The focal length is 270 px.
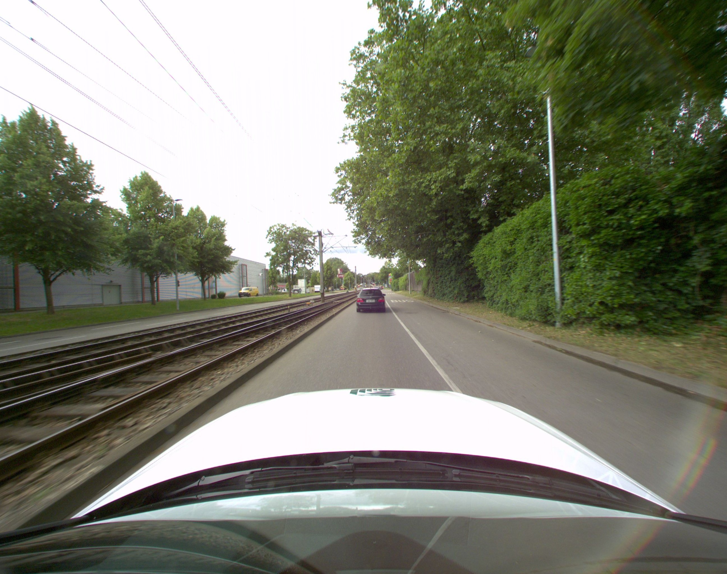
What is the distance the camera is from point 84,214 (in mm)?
18915

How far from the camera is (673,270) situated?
6.29 m

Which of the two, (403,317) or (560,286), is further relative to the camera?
(403,317)

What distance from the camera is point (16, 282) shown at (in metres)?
22.0

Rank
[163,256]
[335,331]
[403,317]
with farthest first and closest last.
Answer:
[163,256]
[403,317]
[335,331]

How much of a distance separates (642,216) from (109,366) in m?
11.8

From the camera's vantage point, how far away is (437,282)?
2336 cm

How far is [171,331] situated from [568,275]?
14.2 meters

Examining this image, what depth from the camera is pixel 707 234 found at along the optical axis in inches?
221

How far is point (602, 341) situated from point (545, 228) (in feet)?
13.2

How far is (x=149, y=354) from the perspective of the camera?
6.23 metres

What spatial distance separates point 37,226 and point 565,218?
2801 cm

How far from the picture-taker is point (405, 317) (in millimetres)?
13362

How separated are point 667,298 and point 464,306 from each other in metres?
10.7

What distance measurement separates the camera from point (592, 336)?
647 cm

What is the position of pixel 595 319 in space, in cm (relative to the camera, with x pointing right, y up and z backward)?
(562, -84, -674)

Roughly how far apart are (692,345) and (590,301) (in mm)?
1989

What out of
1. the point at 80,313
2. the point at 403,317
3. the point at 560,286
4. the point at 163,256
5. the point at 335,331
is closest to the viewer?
the point at 560,286

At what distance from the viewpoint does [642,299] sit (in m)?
6.38

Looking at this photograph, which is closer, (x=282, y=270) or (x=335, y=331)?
(x=335, y=331)

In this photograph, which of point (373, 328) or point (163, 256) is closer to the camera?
point (373, 328)

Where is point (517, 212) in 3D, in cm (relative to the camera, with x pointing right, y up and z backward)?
(577, 277, -1053)

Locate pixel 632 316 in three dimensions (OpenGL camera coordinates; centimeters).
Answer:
(632, -73, -651)
